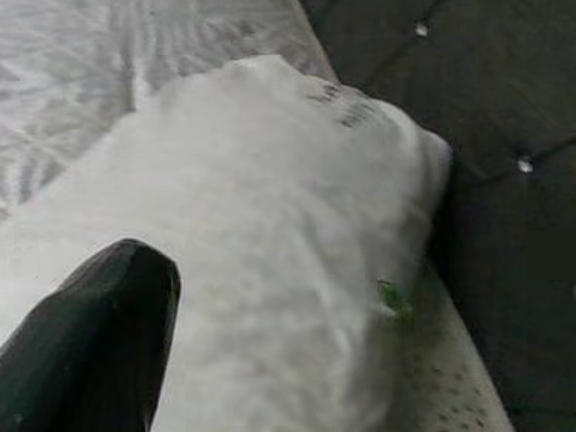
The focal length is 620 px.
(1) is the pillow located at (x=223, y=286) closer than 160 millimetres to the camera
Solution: Nope
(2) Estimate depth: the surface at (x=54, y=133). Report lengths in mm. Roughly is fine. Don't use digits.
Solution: Seven hundred fifty-three millimetres
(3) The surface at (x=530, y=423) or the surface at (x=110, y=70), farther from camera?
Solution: The surface at (x=110, y=70)
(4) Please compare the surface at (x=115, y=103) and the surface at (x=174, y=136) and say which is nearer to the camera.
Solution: The surface at (x=174, y=136)
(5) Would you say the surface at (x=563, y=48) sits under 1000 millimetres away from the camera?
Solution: Yep
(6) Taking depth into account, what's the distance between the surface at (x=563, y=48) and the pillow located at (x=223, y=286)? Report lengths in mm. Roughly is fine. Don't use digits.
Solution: Three hundred fifty-four millimetres
